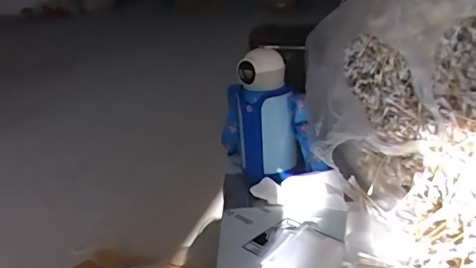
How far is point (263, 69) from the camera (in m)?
0.692
